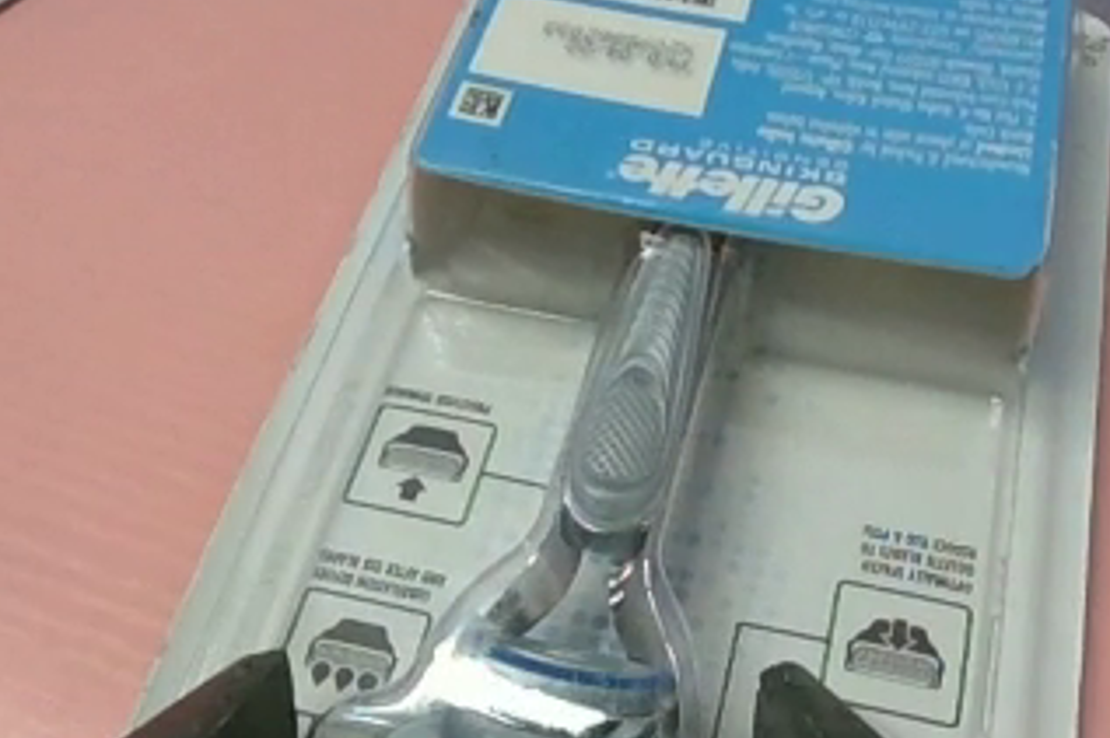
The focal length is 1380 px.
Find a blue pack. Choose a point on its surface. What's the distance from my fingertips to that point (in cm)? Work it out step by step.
Where the fingertips would meet: pixel (516, 695), depth ≈ 14.9 cm
Blue pack: pixel (824, 75), depth ≈ 18.1 cm
Forward = object depth - fingertip depth = 18.1 - 14.9 = 3.2 cm
Right of the fingertips ≈ 4.0 cm
Down from the fingertips ≈ -7.8 cm
Distance = sqrt(forward^2 + right^2 + down^2) = sqrt(3.2^2 + 4.0^2 + (-7.8)^2) = 9.3 cm
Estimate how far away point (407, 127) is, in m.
0.218
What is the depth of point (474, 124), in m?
0.175
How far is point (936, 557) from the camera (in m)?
0.166
